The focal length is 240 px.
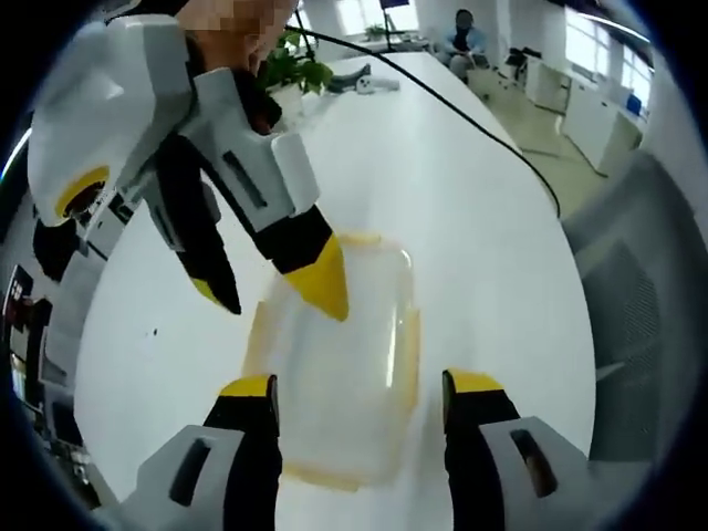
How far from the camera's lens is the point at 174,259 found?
1.105 feet

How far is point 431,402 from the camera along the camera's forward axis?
17.0 centimetres

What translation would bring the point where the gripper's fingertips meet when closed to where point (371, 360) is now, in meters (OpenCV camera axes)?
(0.012, 0.034, 0.077)

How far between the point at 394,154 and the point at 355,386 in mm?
343

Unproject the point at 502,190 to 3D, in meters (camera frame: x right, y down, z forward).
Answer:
(0.202, -0.107, 0.277)

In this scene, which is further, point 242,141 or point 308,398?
point 308,398

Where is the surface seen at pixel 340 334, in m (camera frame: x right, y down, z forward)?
(-0.019, 0.065, 0.219)

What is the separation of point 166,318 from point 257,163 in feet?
1.18

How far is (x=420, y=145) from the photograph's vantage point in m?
0.36

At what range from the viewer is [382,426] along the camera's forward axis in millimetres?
167

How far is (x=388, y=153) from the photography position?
1.186 feet

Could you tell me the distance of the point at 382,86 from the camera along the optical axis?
0.56m

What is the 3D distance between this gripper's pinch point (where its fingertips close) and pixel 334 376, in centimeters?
9.2

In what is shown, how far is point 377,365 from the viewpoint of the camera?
19.7cm

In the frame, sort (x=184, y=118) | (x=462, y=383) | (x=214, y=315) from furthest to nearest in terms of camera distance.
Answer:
(x=214, y=315) → (x=462, y=383) → (x=184, y=118)

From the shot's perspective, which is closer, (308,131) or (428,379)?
(428,379)

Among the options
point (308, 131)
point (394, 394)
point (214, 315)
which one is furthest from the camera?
point (308, 131)

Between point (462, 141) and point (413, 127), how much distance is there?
0.11 meters

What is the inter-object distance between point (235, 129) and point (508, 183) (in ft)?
1.16

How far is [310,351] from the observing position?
21.4 centimetres

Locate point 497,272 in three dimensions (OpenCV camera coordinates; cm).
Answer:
(14.5, 0.7, 21.9)

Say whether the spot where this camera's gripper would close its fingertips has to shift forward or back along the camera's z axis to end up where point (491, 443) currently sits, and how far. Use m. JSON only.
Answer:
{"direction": "back", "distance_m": 0.078}

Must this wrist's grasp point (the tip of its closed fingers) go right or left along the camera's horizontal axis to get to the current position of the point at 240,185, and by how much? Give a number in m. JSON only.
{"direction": "left", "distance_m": 0.039}

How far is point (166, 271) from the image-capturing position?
0.33 meters

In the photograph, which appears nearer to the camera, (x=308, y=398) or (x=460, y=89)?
(x=308, y=398)

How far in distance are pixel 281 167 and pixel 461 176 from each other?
309mm

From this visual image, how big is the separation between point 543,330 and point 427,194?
221 millimetres
